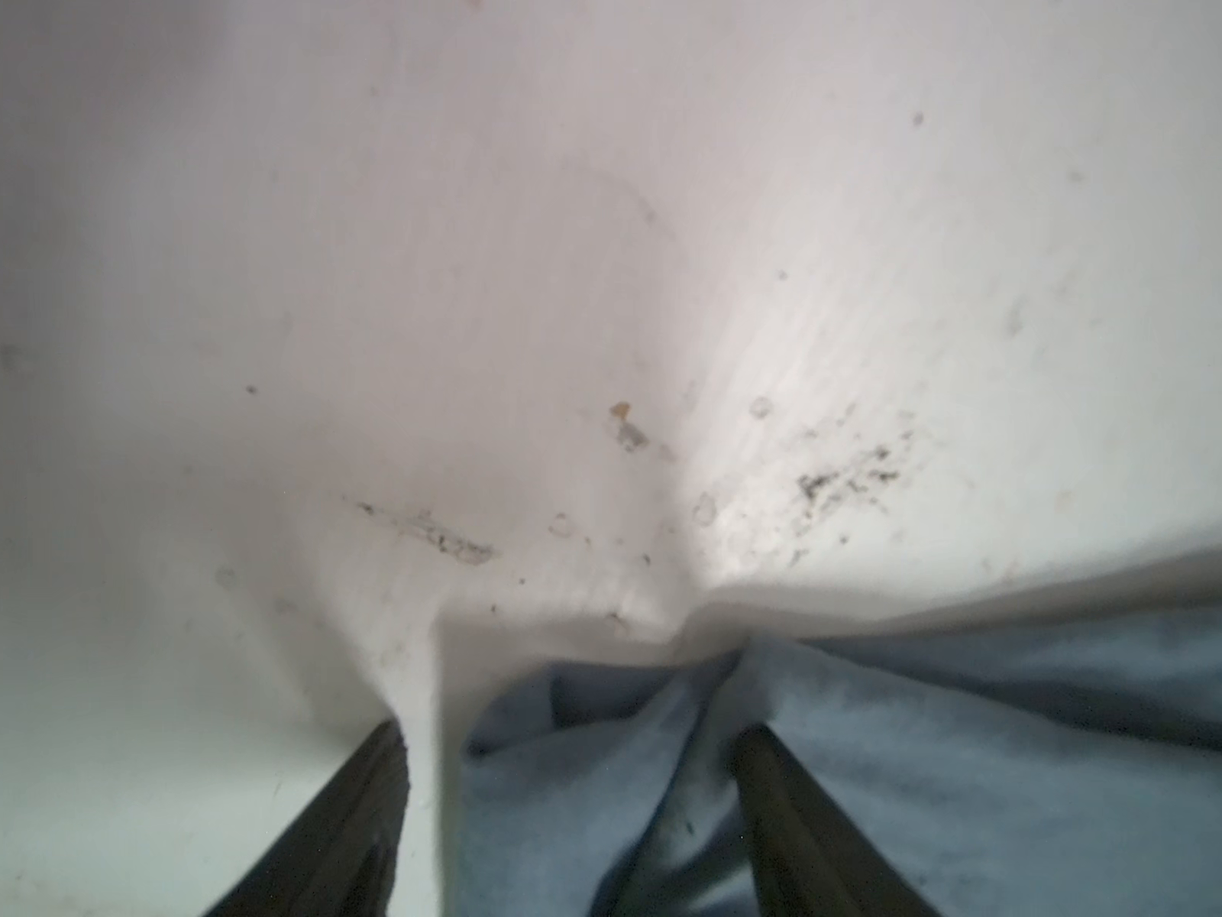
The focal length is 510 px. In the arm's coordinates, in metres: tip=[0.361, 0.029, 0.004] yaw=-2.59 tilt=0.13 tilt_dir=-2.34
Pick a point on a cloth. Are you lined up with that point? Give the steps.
Cloth: at (1020, 717)
Going straight down, the gripper lands at: (567, 748)
Gap right in the image ≈ 0.076 m
Gap up in the image ≈ 0.012 m
Image right, in the arm's axes = (cos(yaw), sin(yaw)) = (cos(-2.59), sin(-2.59)) = (-0.852, -0.524)
Image up, in the arm's axes = (-sin(yaw), cos(yaw)) = (0.524, -0.852)
Move = gap right * image right + gap up * image up = 0.076 * (-0.852, -0.524) + 0.012 * (0.524, -0.852) = (-0.058, -0.050) m
Goal = tip + move = (0.361, 0.029) + (-0.058, -0.050) = (0.303, -0.021) m
Distance to move = sqrt((-0.058)^2 + (-0.050)^2) = 0.077 m
Lined up (within 0.02 m)? 0.077 >= 0.02, so no
